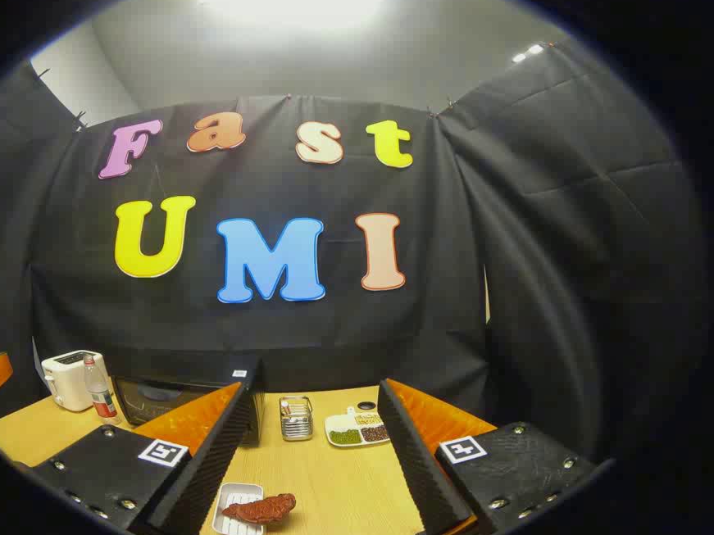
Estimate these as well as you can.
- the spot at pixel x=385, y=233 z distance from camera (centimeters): 93.5
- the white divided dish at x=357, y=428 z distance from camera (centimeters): 51.8
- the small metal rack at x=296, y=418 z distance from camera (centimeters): 50.5
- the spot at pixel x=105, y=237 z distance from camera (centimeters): 63.1
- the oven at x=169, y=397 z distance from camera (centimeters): 36.8
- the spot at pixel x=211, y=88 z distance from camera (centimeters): 95.1
